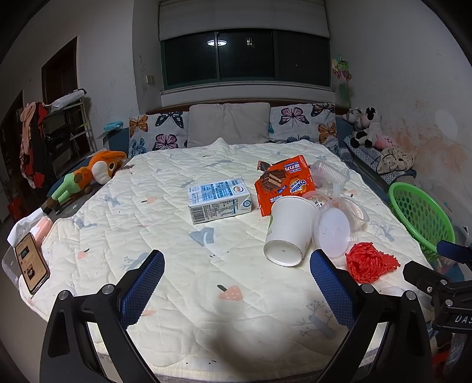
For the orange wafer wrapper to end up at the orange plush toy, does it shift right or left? left
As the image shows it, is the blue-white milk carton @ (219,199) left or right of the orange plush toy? right
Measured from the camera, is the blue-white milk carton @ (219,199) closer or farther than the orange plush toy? closer
